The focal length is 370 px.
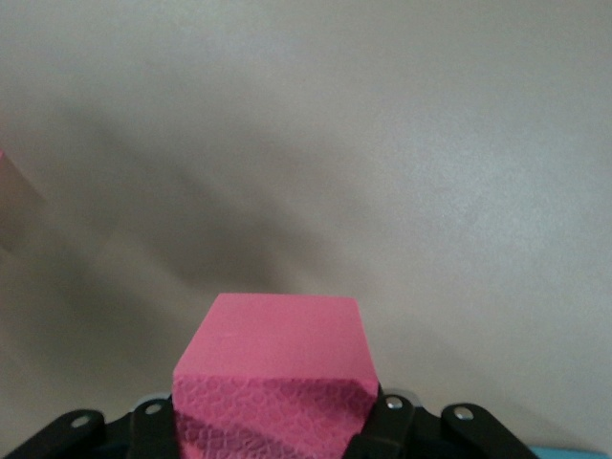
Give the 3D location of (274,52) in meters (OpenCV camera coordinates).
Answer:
(-0.023, -0.121, 0.249)

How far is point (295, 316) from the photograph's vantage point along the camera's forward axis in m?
0.15

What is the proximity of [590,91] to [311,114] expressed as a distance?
0.580 ft

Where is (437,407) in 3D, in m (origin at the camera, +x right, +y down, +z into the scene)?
(0.100, 0.137, 0.285)

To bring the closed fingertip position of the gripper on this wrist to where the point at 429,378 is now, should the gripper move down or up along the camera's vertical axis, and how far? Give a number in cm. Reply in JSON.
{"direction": "down", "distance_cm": 5.3}

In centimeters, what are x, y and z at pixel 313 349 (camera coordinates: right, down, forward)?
(0.2, 4.0, 12.6)

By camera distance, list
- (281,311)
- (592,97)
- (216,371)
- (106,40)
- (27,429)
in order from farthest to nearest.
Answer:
(27,429)
(106,40)
(592,97)
(281,311)
(216,371)

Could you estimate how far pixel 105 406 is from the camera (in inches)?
12.81

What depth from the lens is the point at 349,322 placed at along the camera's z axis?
0.476 feet

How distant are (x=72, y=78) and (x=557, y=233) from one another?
36.3 cm

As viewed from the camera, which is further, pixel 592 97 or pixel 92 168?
pixel 92 168

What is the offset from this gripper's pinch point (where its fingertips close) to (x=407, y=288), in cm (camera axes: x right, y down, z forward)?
(8.3, -1.8, 10.6)

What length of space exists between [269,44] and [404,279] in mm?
189

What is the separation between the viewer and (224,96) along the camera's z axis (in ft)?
0.85

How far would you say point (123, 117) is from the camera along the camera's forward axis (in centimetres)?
27.1

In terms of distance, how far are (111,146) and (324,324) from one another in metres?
0.23

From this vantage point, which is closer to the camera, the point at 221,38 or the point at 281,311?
the point at 281,311

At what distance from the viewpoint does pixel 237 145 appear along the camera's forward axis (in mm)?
265

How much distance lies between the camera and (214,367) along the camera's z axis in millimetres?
115

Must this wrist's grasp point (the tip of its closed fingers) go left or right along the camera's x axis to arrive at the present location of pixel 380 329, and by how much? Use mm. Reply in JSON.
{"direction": "right", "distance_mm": 65}

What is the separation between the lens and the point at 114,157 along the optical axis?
0.28 metres

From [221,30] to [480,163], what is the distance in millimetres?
197

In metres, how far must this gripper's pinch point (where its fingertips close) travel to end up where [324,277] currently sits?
0.12

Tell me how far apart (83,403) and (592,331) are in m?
0.42

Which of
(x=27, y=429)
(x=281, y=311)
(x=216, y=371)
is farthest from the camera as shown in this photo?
(x=27, y=429)

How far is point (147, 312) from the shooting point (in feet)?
0.99

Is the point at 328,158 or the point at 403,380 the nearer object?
the point at 328,158
